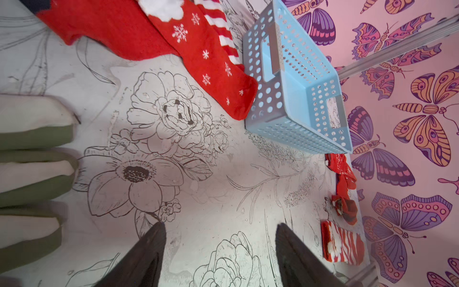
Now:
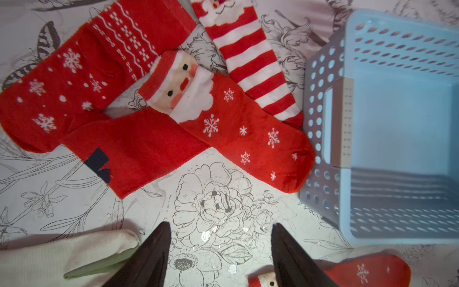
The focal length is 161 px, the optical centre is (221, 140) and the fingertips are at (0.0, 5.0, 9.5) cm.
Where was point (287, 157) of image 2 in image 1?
[236, 91]
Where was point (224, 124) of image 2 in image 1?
[190, 40]
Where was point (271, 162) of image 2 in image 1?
[226, 88]
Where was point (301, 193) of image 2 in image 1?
[247, 120]
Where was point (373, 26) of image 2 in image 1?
[281, 14]
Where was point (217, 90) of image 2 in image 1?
[187, 8]
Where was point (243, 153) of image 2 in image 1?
[205, 74]
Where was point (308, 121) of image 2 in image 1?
[249, 68]
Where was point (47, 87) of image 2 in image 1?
out of view
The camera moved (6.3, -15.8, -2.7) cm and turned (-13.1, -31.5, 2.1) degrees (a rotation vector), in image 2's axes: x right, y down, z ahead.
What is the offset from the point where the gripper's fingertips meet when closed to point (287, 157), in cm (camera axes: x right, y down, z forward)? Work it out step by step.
Match in image 1: (236, 91)
Lens distortion: small
With the camera's turn undone = (236, 91) rotated by (13.1, 31.5, -2.1) degrees = (348, 23)
Disparity in y = 23 - 157 = -134 px
Pixels from centre = 23 - 140 = -117 px
Depth = (focal length * move down - pixels from centre * move ahead) / disparity = (161 * (-15.8) - (-117) * (-2.7)) / (-134) = (-2543.8 - 315.9) / (-134) = -2859.7 / (-134) = 21.3 cm
Right of the camera ~ 8.8 cm
Down from the camera ~ 2.1 cm
From the fingertips = (right, down, depth) - fingertips = (8.8, 2.1, 21.3) - (0.0, 5.0, 9.5) = (8.8, -2.9, 11.8) cm
Between the fingers? no
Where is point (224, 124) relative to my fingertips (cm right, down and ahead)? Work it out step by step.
Match in image 1: (190, 40)
Lens distortion: small
With the camera's turn undone = (190, 40) rotated by (13.1, 31.5, -2.1) degrees = (279, -28)
Disparity in y = -28 - 124 = -152 px
Pixels from centre = -28 - 140 = -168 px
Depth = (focal length * move down - pixels from centre * move ahead) / disparity = (161 * (-15.8) - (-168) * (-2.7)) / (-152) = (-2543.8 - 453.6) / (-152) = -2997.4 / (-152) = 19.7 cm
Right of the camera ~ 0.3 cm
Down from the camera ~ -1.8 cm
From the fingertips = (right, down, depth) - fingertips = (0.3, -1.8, 19.7) - (0.0, 5.0, 9.5) = (0.3, -6.8, 10.2) cm
Between the fingers? no
